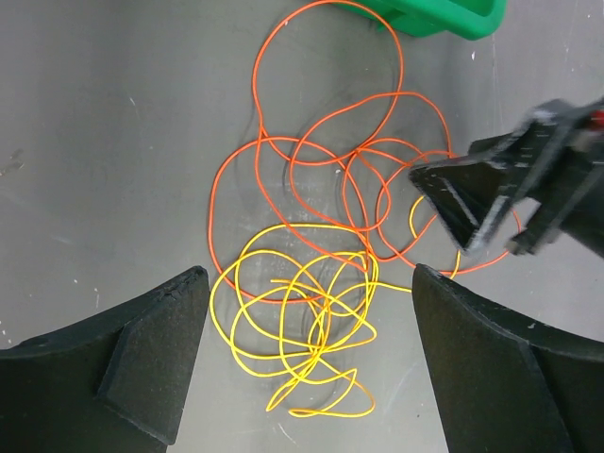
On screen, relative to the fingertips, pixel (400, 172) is higher.
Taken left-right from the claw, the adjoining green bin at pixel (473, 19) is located 4.0 in to the right.
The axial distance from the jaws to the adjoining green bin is 6.5 in.
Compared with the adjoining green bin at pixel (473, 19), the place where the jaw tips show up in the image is lower.
